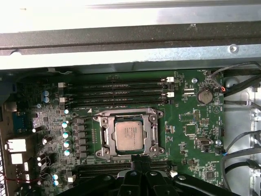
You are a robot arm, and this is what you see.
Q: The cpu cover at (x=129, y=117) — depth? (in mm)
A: 235 mm
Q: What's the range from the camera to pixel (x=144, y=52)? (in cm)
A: 8.5 cm
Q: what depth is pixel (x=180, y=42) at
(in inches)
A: 3.3 in
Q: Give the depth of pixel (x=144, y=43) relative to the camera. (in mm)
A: 84 mm
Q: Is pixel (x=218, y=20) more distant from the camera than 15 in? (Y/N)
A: N
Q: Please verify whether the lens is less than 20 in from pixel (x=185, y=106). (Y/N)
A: Y
